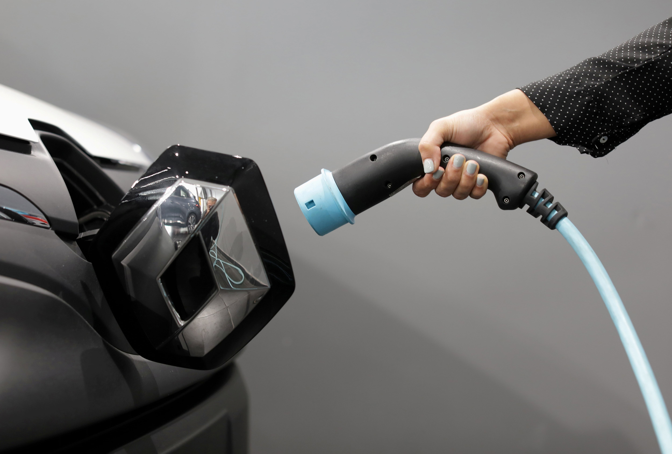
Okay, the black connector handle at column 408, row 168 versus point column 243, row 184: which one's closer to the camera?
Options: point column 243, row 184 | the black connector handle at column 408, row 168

point column 243, row 184

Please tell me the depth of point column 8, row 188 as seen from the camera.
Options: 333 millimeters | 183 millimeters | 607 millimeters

333 millimeters

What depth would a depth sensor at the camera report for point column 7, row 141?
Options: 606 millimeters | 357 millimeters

357 millimeters

